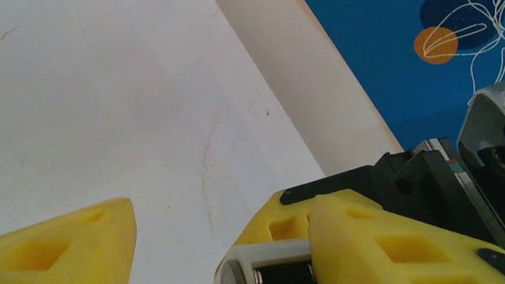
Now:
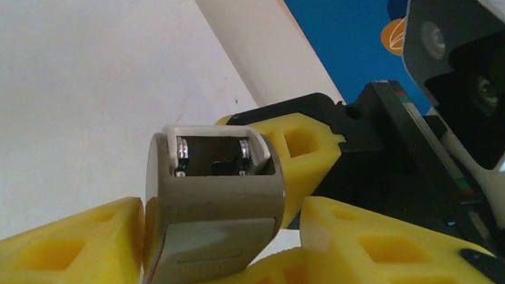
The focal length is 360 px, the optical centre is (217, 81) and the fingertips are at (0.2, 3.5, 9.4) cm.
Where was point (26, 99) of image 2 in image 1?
[71, 118]
